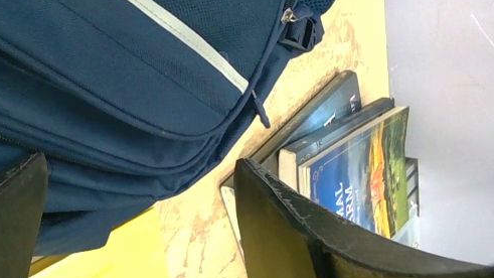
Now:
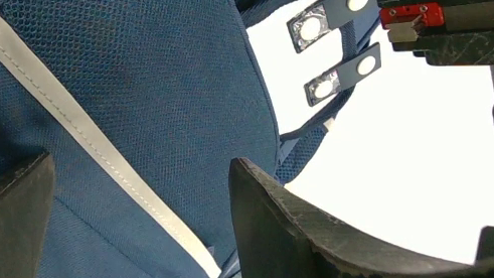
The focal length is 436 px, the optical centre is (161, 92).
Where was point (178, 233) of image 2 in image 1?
[169, 25]
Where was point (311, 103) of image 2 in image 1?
out of view
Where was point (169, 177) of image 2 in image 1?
out of view
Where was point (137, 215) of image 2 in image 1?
out of view
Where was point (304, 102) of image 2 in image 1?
out of view
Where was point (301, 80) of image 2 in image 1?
out of view
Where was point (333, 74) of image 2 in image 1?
out of view
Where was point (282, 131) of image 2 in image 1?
out of view
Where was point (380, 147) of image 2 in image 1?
out of view
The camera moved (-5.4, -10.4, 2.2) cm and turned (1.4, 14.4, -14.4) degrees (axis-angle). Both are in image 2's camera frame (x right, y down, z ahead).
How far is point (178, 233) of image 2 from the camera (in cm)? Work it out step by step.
Match in image 1: (169, 25)
Lens distortion: small
Corrected for the turn = (169, 25) rotated by (-1.4, -14.4, 14.4) degrees = (75, 25)
Disparity in y = 25 - 233 = -208 px
Pixels from centre = 25 - 92 = -67 px
Depth = (focal length × move down - pixels from centre × move ahead) / disparity = (436 × (-10.4) - (-67) × 2.2) / (-208) = (-4534.4 - (-147.4)) / (-208) = -4387 / (-208) = 21.1 cm
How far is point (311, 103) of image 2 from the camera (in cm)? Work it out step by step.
Match in image 1: out of view, so can't triangulate
Depth ≈ 29.0 cm
